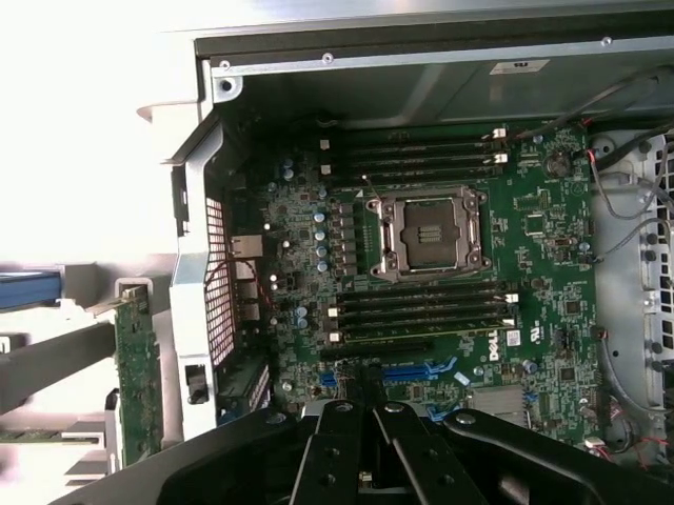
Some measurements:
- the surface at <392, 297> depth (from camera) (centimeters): 35.0
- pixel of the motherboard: <528, 241>
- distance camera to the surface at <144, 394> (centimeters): 32.3
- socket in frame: Yes.
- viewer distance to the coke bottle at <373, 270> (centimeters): Not found.
